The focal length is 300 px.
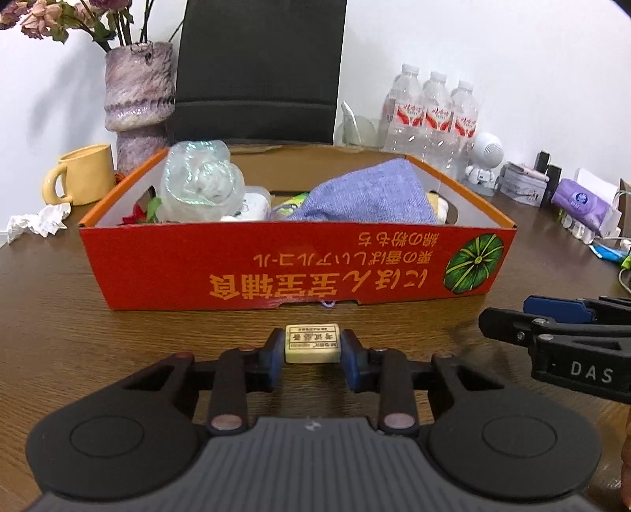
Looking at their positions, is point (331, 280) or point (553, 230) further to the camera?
point (553, 230)

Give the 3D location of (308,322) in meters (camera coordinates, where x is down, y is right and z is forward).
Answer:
(0.041, -0.004, 0.201)

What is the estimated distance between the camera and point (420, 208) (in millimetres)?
231

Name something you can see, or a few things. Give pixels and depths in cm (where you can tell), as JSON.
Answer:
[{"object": "crumpled tissue", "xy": [38, 223]}, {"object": "yellow mug", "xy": [85, 175], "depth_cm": 32.5}, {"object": "red cardboard box", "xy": [296, 272], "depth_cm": 18.9}, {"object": "cream eraser", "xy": [312, 349], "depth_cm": 14.1}]

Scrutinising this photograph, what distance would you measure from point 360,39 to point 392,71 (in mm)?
92

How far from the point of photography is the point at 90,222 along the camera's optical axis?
0.508 feet

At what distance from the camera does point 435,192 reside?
0.329 meters

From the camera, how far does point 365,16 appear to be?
0.405 meters

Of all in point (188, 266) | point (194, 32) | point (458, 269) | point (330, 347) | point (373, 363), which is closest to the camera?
point (373, 363)

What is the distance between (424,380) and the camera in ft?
0.307

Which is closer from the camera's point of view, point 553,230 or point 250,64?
point 250,64

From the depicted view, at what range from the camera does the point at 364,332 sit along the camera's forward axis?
198 mm

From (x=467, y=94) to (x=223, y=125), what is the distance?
47.3cm

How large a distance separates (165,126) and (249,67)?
0.185 m

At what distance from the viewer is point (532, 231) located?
0.411 m

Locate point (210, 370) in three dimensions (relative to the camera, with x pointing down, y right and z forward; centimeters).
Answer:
(3.7, -3.7, 9.5)

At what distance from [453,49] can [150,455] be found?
704mm

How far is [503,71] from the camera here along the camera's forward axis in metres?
0.459
